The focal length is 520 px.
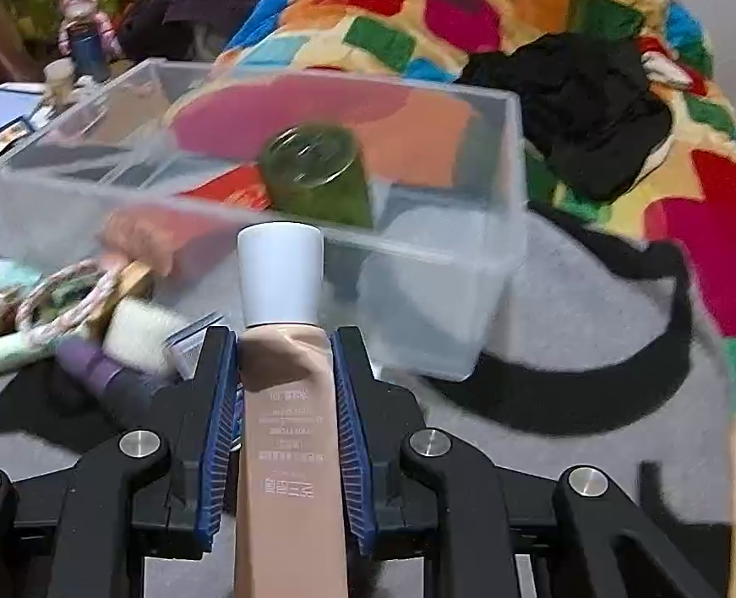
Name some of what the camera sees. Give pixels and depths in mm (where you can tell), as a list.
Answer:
- clear plastic box (455, 247)
- green jar (316, 176): 184 mm
- white cap (281, 276): 127 mm

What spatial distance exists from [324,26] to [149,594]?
0.750 m

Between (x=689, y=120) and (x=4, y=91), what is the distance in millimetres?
1169

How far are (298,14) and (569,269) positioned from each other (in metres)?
0.662

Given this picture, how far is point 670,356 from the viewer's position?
0.237m

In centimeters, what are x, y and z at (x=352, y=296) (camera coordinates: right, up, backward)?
(-0.6, 0.1, -20.9)

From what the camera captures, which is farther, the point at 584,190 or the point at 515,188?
the point at 584,190

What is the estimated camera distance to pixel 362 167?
0.629 feet

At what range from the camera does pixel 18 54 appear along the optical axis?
1468mm

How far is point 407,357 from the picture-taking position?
8.99 inches

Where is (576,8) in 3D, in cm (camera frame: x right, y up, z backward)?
(37.0, 45.6, -72.2)

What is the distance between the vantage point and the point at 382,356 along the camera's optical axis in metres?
0.231

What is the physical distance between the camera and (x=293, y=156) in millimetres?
191

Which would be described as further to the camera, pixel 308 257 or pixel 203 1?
pixel 203 1

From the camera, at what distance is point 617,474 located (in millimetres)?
198

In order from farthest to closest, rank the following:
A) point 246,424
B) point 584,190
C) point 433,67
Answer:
point 433,67
point 584,190
point 246,424

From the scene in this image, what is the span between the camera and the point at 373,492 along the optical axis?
0.252 feet
